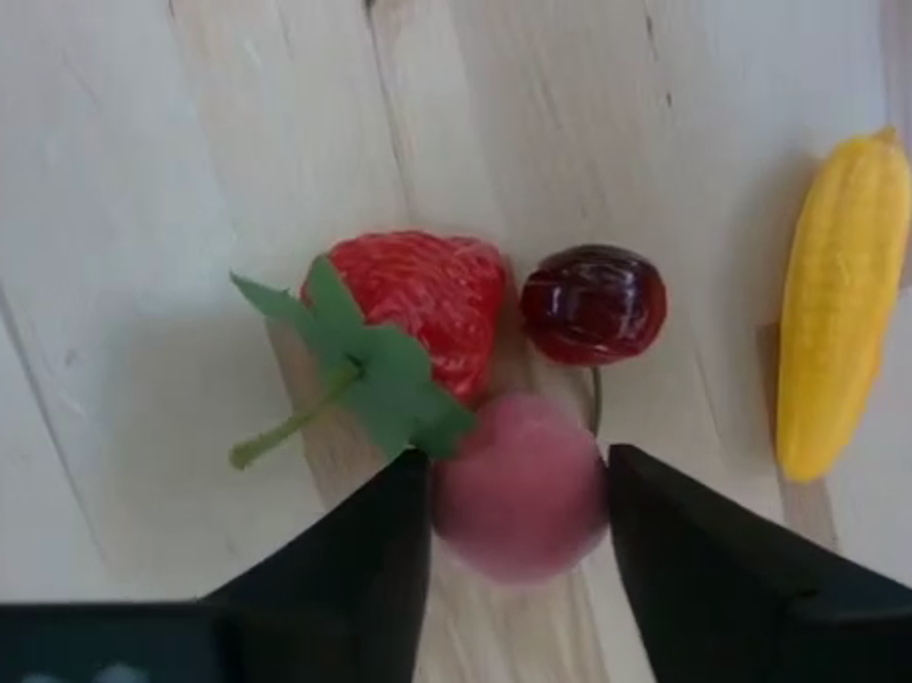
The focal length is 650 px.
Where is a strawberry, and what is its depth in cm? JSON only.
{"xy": [408, 320], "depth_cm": 9.0}
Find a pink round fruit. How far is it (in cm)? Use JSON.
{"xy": [515, 489], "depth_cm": 9.9}
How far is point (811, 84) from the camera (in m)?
0.12
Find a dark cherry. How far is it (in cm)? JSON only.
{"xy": [595, 304], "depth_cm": 10.2}
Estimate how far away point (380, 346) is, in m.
0.09
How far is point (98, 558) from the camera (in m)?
0.12
